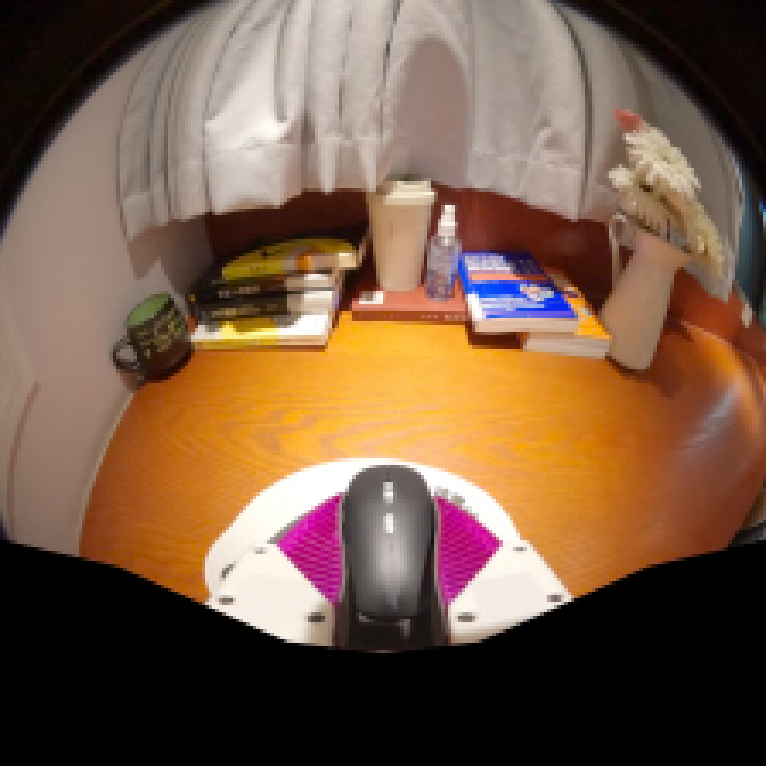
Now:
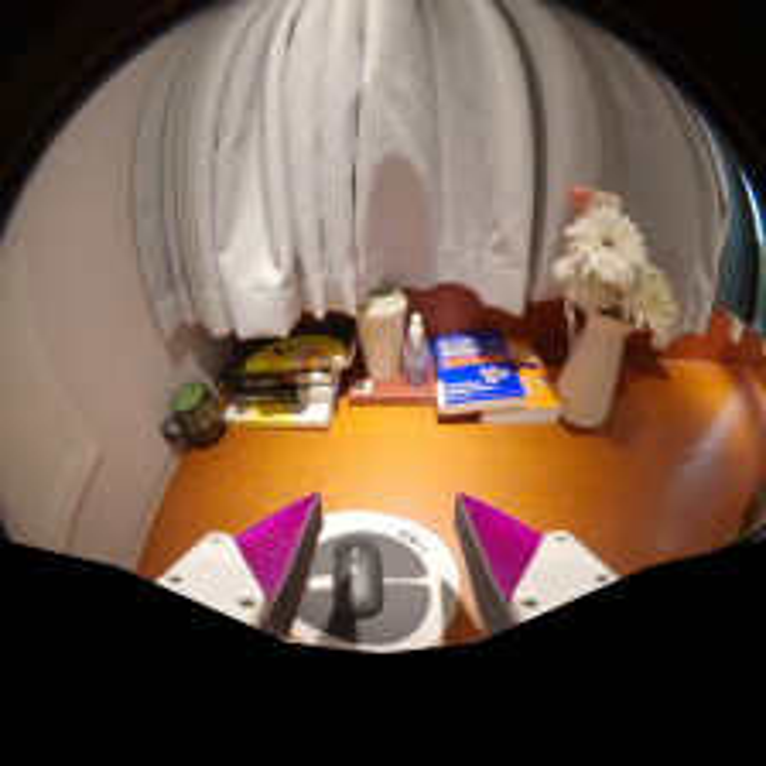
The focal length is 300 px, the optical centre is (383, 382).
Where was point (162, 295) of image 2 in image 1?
[134, 190]
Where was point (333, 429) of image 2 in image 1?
[331, 347]
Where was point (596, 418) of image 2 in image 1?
[644, 360]
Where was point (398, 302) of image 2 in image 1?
[426, 191]
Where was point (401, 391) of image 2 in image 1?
[422, 304]
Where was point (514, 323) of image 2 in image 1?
[548, 248]
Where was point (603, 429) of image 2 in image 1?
[650, 374]
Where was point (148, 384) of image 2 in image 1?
[102, 296]
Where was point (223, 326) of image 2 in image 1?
[198, 203]
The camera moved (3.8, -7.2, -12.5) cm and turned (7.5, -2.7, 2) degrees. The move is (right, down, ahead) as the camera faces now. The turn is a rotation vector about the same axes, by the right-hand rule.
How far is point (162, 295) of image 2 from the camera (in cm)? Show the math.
Same point in image 1: (134, 190)
Lens distortion: too large to triangulate
Estimated depth: about 39.4 cm
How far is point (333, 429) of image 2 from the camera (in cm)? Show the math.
Same point in image 1: (331, 347)
Lens distortion: small
Without the rotation = (331, 347) rotated by (-7.5, 2.7, -2) degrees = (345, 388)
Parallax in y = 388 - 429 = -41 px
Pixels from centre = 388 - 382 = 6 px
Depth = (focal length * move down - pixels from centre * move ahead) / parallax = (300 * (-7.2) - 6 * (-12.5)) / (-41) = (-2160 - (-75)) / (-41) = -2085 / (-41) = 50.9 cm
